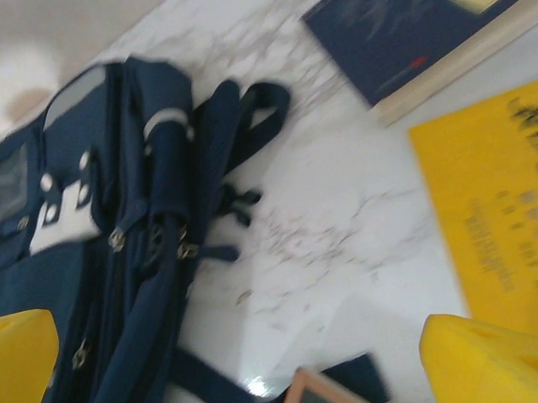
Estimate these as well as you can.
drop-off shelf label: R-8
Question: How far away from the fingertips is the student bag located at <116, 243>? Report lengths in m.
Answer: 0.193

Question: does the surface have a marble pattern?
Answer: yes, it does

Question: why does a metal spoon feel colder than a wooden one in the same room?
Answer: metal conducts heat away from your hand faster than wood does.

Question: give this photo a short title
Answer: backpack and books on marble

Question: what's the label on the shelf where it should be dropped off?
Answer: R-8

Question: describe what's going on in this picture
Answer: a navy blue backpack with straps and zippers lies on a white marble-patterned surface. a dark blue book and a yellow book or booklet are on the right, and yellow gripper tips poke in at the lower left and right edges. the picture is a bit blurry.

